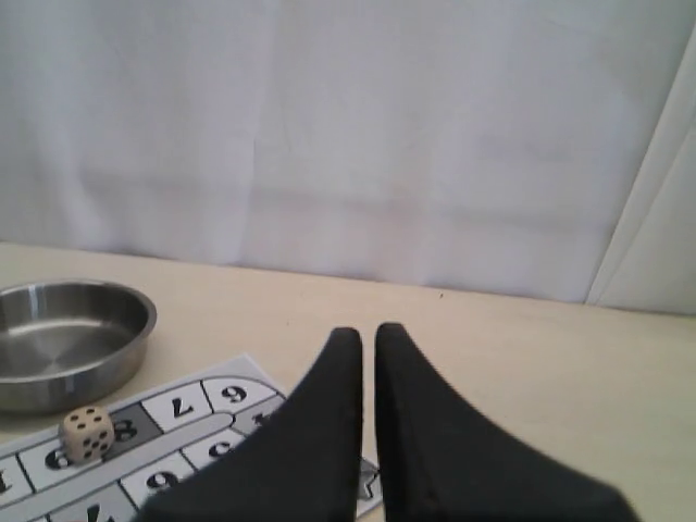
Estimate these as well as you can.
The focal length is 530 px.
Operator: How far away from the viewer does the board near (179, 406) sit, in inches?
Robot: 17.9 inches
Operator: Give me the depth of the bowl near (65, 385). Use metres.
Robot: 0.418 metres
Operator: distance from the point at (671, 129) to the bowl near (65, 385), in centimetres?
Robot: 68.3 centimetres
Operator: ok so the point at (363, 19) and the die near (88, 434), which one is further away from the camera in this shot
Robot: the point at (363, 19)
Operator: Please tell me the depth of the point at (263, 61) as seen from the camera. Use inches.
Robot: 25.2 inches
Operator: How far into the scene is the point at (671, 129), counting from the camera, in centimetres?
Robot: 63.8 centimetres
